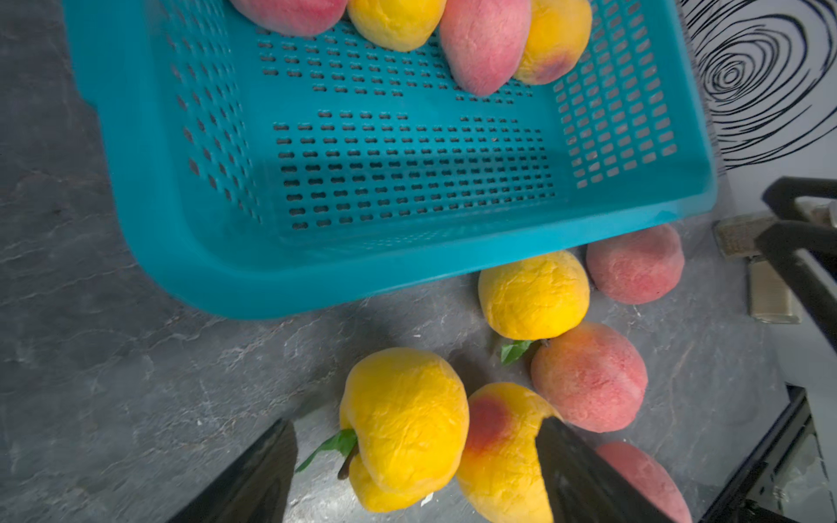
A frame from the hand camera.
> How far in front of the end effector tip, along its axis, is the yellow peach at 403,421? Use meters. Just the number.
0.027
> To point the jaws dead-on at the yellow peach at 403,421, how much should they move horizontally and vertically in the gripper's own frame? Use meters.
left 0.006, then down 0.032
